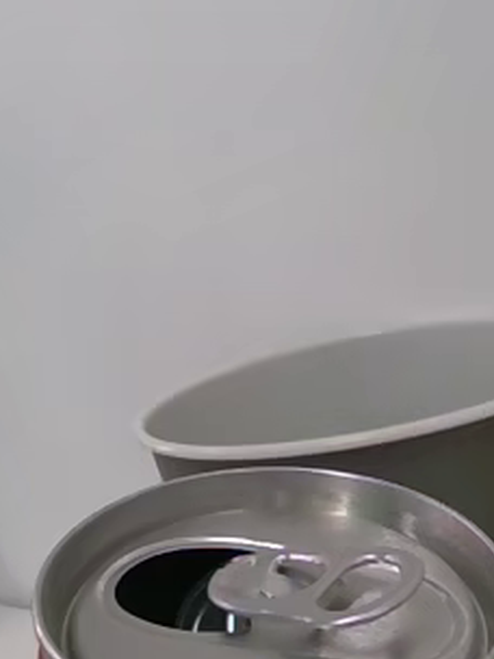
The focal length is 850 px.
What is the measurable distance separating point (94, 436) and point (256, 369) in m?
0.25

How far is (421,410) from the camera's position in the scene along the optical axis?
0.45m

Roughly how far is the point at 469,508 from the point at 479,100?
21.0 cm

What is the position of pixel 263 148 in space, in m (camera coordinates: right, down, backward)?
(0.010, -0.100, -0.489)

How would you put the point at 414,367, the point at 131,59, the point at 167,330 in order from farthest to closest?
the point at 167,330
the point at 131,59
the point at 414,367

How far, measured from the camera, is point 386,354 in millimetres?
459

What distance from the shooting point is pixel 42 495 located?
0.72 metres

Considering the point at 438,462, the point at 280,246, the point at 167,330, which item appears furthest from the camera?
the point at 167,330

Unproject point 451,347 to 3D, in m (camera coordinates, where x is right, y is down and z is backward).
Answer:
(0.107, 0.010, -0.441)

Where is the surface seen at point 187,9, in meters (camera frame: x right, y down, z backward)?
(-0.033, -0.180, -0.500)

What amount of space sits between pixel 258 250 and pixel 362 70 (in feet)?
0.40

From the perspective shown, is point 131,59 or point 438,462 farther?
point 131,59

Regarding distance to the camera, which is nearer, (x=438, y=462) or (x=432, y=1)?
(x=438, y=462)

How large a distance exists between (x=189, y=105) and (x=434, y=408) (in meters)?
0.23

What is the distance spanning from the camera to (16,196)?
0.64 meters

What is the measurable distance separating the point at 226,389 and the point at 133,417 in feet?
0.68

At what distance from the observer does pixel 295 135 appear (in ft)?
1.55

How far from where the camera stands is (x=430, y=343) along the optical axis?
1.472ft

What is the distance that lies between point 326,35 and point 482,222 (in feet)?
0.41

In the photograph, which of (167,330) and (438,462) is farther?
(167,330)

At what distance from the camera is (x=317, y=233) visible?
0.48 metres

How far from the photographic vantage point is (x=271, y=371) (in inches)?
17.95

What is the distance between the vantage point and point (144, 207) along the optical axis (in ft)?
1.83
